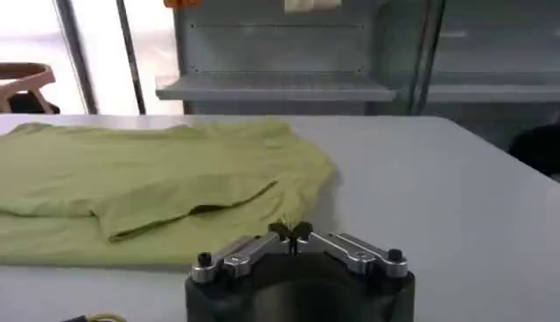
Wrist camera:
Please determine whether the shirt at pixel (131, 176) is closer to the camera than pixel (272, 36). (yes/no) Yes
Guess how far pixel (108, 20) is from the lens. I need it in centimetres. Looks like 154.5 centimetres.
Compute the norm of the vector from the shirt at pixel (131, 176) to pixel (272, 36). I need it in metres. It comes to 1.175 metres.
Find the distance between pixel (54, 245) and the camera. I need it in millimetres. 233 millimetres from the camera.
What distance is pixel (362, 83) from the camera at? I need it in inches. Estimated at 47.2 inches.
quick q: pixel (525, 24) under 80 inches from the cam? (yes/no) Yes
